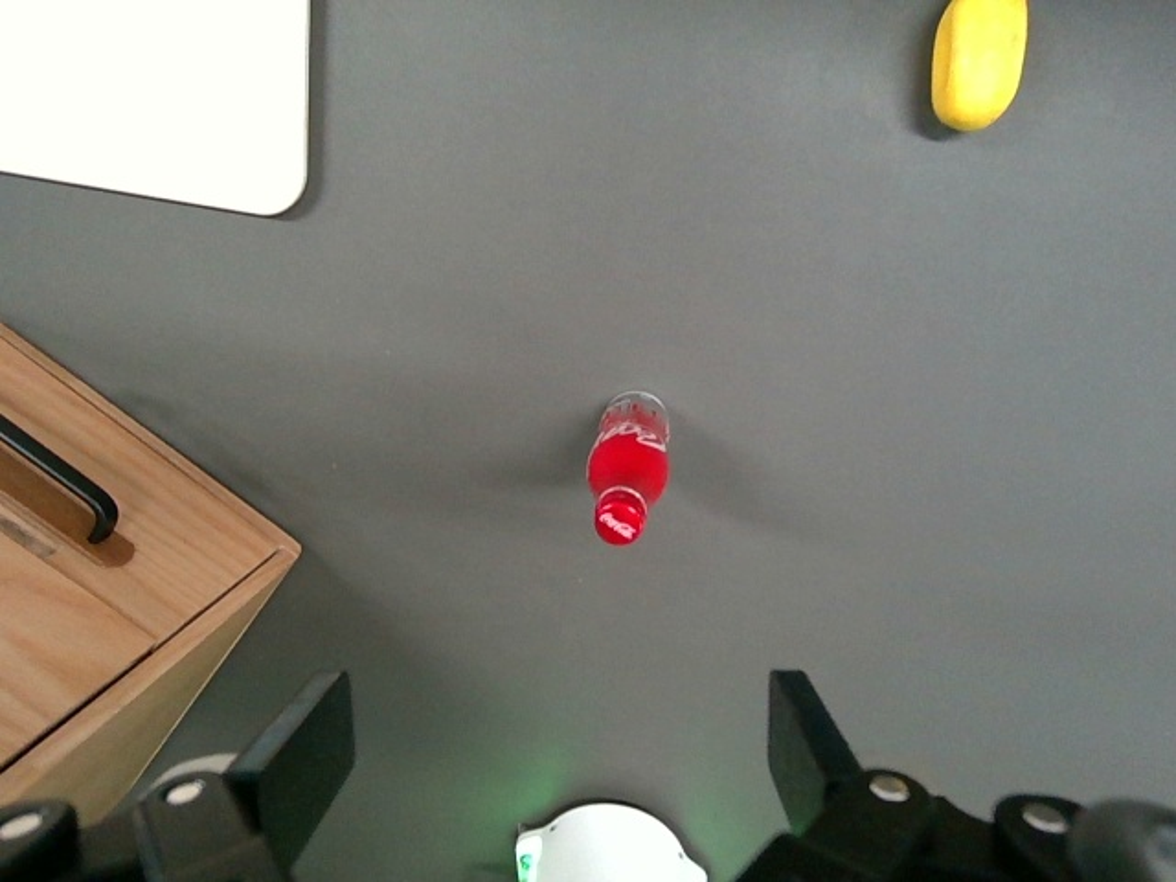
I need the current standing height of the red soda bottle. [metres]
~0.187 m
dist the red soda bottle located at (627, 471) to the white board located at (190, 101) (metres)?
~0.419 m
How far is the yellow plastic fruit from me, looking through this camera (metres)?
~0.413 m
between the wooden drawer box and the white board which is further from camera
The white board
